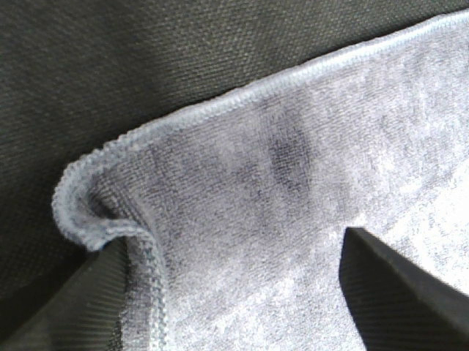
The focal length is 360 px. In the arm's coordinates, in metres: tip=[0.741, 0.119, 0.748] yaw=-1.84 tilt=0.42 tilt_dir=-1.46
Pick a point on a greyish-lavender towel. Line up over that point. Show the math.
Greyish-lavender towel: at (233, 194)
Spot straight below the gripper: (220, 240)
Error right in the picture ≈ 0.006 m
Error up in the picture ≈ 0.016 m
Picture right, in the arm's axes = (cos(yaw), sin(yaw)) = (cos(-1.84), sin(-1.84)) = (-0.266, -0.964)
Picture up, in the arm's axes = (-sin(yaw), cos(yaw)) = (0.964, -0.266)
Move = error right * picture right + error up * picture up = 0.006 * (-0.266, -0.964) + 0.016 * (0.964, -0.266) = (0.014, -0.010) m
Goal = tip + move = (0.741, 0.119) + (0.014, -0.010) = (0.755, 0.109) m
Distance to move = sqrt(0.014^2 + (-0.010)^2) = 0.017 m
Lined up before moving (within 0.02 m)? 0.017 < 0.02, so yes
